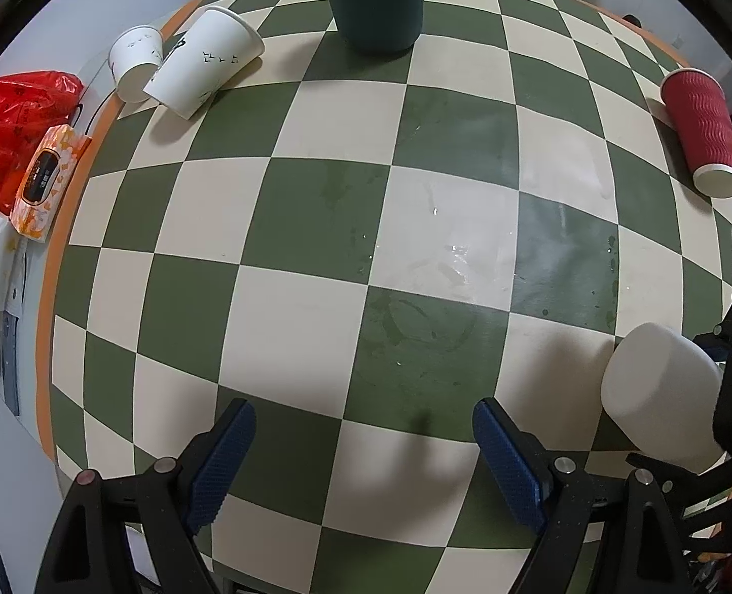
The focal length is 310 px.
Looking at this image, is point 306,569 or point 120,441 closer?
point 306,569

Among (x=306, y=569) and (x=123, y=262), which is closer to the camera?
(x=306, y=569)

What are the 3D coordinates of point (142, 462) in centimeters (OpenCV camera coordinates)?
(-17.1, 12.4, 16.6)

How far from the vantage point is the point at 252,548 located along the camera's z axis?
150mm

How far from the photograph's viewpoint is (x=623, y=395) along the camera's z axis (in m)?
0.103

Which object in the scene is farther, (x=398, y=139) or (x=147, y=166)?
(x=147, y=166)

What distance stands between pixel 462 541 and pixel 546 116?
0.290 meters

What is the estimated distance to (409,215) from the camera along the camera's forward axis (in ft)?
0.552

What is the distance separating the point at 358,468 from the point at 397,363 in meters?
0.063

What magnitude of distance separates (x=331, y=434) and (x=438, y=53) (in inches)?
10.94

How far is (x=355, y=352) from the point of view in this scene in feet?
0.530

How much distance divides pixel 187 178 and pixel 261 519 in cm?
24.2

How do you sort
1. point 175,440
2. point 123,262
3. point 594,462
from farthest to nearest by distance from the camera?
point 123,262 > point 175,440 > point 594,462

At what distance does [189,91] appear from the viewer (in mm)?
166

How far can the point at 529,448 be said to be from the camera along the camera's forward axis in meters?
0.077

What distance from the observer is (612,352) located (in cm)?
14.5

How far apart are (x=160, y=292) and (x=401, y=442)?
18.2 centimetres

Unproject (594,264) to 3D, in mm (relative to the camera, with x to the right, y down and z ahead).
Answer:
(141, -22, 153)

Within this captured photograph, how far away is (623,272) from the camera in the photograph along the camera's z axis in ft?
0.492

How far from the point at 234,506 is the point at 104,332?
0.169 metres

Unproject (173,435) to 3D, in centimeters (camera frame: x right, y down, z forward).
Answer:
(-13.1, 9.2, 16.6)

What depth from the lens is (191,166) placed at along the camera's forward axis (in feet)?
0.626

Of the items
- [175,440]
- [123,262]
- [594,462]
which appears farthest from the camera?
[123,262]
